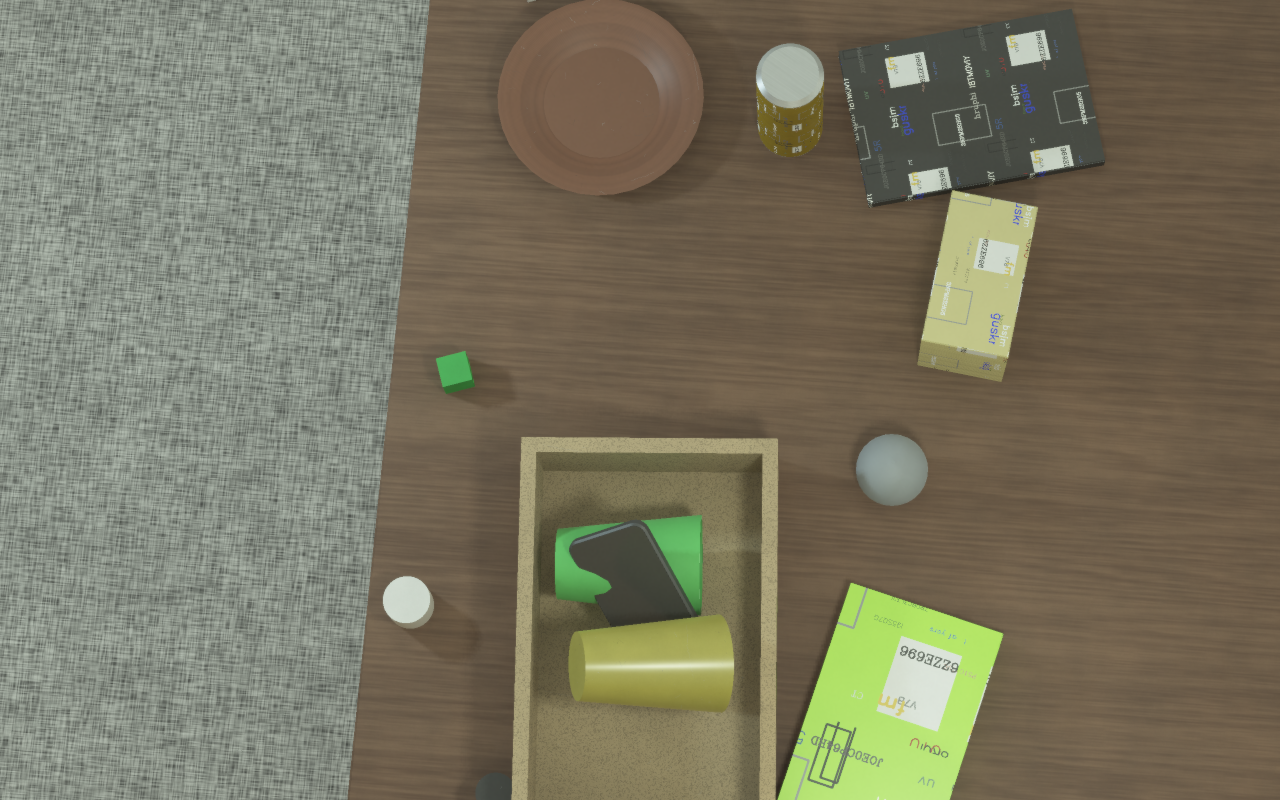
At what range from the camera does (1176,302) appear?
248.5 centimetres

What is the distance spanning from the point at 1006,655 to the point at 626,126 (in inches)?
20.94

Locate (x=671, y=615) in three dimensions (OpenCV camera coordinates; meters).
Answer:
(0.024, 0.166, 2.384)

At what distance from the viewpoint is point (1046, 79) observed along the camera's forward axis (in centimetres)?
252.1

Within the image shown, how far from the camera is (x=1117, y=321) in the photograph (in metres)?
2.48

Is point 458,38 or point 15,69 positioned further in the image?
point 15,69

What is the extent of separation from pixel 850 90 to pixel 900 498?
1.146ft

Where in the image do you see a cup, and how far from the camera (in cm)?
(655, 664), 230.8 cm

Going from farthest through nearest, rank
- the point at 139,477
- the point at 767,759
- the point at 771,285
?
the point at 139,477 → the point at 771,285 → the point at 767,759

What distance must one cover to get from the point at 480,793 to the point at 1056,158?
0.69 metres

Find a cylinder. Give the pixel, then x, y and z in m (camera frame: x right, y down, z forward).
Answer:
(408, 602), at (-0.182, 0.159, 2.430)

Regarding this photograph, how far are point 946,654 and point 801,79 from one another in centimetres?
46.1

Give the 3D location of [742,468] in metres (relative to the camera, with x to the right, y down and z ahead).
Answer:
(0.081, 0.054, 2.452)

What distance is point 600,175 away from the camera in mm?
2520

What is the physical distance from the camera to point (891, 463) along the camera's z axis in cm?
240.8

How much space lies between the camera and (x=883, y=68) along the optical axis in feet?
8.30

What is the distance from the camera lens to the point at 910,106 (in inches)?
99.26

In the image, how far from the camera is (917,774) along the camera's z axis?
7.802 ft

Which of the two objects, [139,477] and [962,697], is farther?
[139,477]
